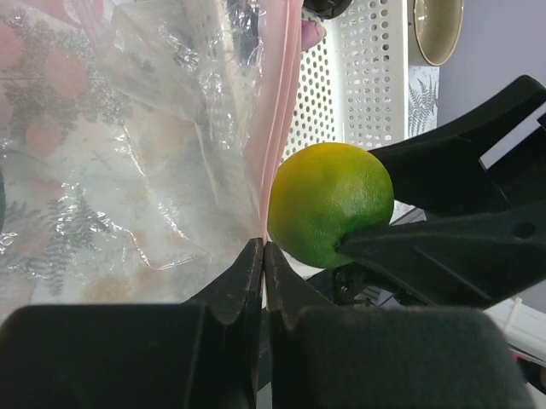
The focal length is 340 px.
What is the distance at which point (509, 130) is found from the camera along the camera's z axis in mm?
191

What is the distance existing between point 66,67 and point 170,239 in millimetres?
166

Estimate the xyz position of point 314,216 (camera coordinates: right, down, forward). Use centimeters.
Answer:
(2.5, 0.5, 17.1)

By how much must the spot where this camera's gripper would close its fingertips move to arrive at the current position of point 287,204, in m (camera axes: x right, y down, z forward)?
(0.013, -0.020, 0.028)

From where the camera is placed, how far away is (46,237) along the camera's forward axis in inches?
10.15

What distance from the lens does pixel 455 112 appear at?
65.9cm

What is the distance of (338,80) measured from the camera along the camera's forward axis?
0.425 metres

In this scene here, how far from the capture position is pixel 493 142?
0.644ft

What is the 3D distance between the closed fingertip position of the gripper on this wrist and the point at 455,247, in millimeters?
92

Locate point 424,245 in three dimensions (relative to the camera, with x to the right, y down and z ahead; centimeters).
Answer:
(7.7, 1.9, 16.2)

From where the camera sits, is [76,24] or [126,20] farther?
[126,20]

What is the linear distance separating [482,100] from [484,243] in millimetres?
602

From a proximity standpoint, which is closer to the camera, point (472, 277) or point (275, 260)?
point (275, 260)

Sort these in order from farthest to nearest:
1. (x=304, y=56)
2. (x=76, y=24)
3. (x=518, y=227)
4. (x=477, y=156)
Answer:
1. (x=304, y=56)
2. (x=76, y=24)
3. (x=477, y=156)
4. (x=518, y=227)

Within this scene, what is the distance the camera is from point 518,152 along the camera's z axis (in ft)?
0.643

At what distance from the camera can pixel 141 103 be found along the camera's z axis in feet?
0.928

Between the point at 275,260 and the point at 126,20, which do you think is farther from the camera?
the point at 126,20

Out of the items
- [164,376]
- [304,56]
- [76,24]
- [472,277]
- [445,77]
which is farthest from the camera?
[445,77]

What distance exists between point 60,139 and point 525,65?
0.695 m

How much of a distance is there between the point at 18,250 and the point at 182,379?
0.282m

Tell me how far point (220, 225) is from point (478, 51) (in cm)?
57.8

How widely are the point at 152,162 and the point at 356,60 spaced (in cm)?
27.4

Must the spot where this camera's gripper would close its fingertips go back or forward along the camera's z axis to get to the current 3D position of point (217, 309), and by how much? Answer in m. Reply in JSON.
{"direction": "back", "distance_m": 0.076}

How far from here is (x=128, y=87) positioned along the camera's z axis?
0.897 ft

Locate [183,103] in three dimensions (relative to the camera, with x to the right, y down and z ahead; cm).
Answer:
(-7.6, -9.6, 30.7)

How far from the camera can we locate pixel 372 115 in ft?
1.369

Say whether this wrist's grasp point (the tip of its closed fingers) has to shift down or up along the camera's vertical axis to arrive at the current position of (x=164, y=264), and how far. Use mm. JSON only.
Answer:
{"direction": "down", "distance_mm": 38}
